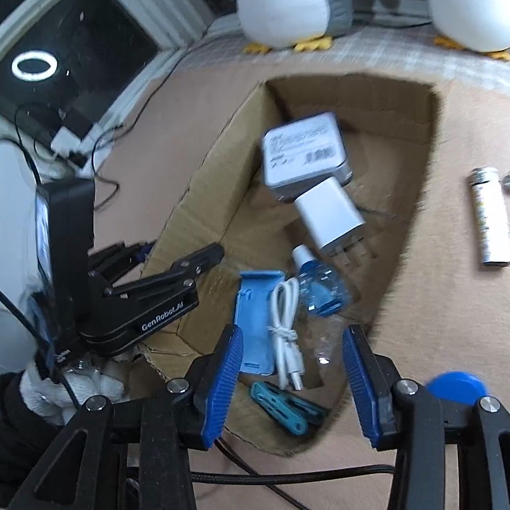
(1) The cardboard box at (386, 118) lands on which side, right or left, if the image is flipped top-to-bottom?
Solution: Right.
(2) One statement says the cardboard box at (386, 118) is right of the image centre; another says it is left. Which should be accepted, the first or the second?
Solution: The first.
